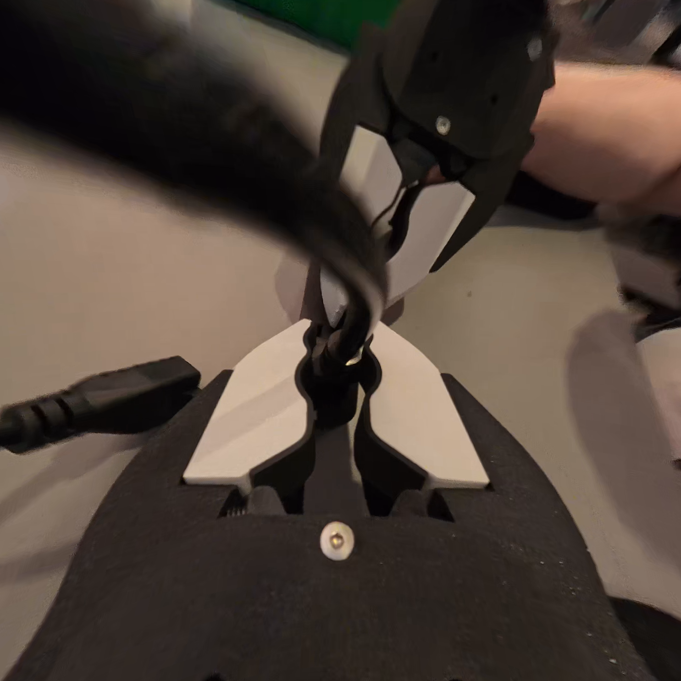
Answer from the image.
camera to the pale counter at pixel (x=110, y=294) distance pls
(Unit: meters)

Estimated at 0.168 meters.

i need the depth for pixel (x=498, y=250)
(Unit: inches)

I'd say 10.2 inches.

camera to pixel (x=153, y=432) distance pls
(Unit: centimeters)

Roughly 14.7 centimeters.

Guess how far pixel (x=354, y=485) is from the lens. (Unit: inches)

Pixel (x=354, y=485) sits about 6.2 inches away.

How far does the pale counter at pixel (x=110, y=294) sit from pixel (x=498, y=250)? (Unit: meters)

approx 0.298 meters

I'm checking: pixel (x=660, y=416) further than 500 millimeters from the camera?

No.

